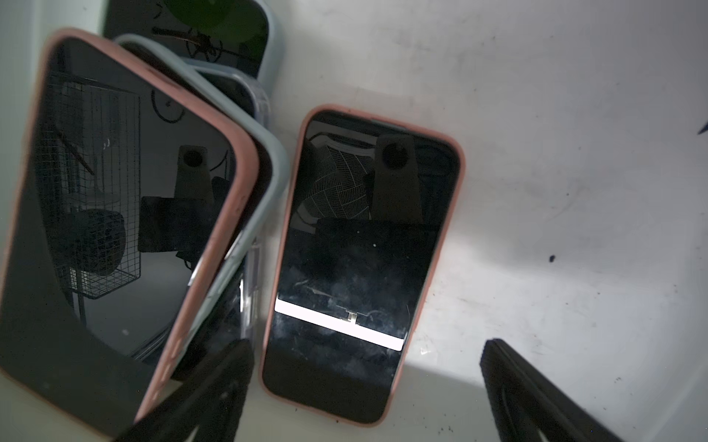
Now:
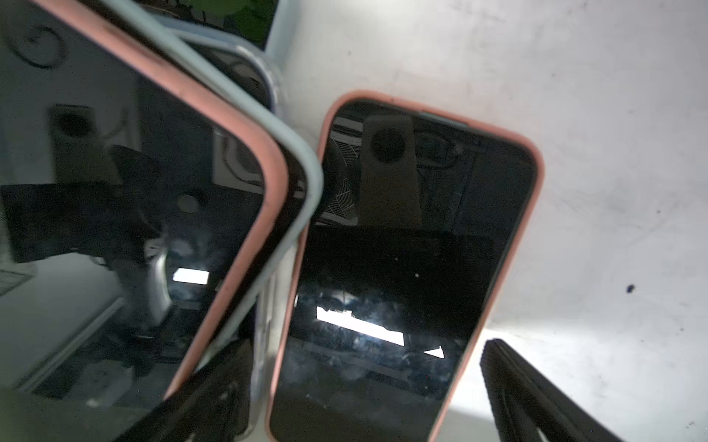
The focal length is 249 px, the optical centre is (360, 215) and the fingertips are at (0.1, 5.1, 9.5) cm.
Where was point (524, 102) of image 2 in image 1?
[453, 111]
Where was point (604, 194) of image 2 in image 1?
[523, 181]
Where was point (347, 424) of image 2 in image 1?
[324, 372]
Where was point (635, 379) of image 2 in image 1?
[564, 337]
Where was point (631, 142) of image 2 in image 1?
[538, 140]
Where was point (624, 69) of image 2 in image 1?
[527, 85]
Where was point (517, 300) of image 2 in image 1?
[461, 269]
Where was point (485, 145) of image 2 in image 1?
[423, 143]
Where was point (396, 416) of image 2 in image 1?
[364, 366]
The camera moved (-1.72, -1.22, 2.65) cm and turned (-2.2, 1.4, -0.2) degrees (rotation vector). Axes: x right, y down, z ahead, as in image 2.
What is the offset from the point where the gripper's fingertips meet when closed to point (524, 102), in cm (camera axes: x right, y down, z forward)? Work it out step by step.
In image 1: (453, 111)
Lens distortion: small
Corrected for the turn = (453, 111) rotated by (2.2, -1.4, 0.2) degrees = (448, 101)
Disparity in x = 448 - 524 = -76 px
Pixels from centre = 448 - 360 = 88 px
Depth = (focal length · move right - pixels from centre · move ahead) / disparity = (249 · (-1.72) - 88 · 2.65) / (-76) = (-428.28 - 233.2) / (-76) = -661.48 / (-76) = 8.7 cm
Right of the camera ≈ 5.7 cm
Down from the camera ≈ -3.7 cm
Offset = (right, down, depth) - fingertips = (5.7, -3.7, 8.7) - (0.1, 5.1, 9.5) = (5.6, -8.8, -0.8) cm
Would the fingertips close on that exact spot? no
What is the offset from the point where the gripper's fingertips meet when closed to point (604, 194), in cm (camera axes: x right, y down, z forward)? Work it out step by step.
In image 1: (523, 181)
Lens distortion: small
Corrected for the turn = (523, 181) rotated by (2.2, -1.4, 0.2) degrees = (516, 172)
Disparity in x = 516 - 604 = -88 px
Pixels from centre = 516 - 360 = 156 px
Depth = (focal length · move right - pixels from centre · move ahead) / disparity = (249 · (-1.72) - 156 · 2.65) / (-88) = (-428.28 - 413.4) / (-88) = -841.68 / (-88) = 9.6 cm
Right of the camera = (x - centre x) · depth / focal length = (604 - 360) · 9.6 / 249 = 9.4 cm
Down from the camera = (y - centre y) · depth / focal length = (194 - 215) · 9.6 / 249 = -0.8 cm
Offset = (right, down, depth) - fingertips = (9.4, -0.8, 9.6) - (0.1, 5.1, 9.5) = (9.3, -5.9, 0.1) cm
Would the fingertips close on that exact spot? no
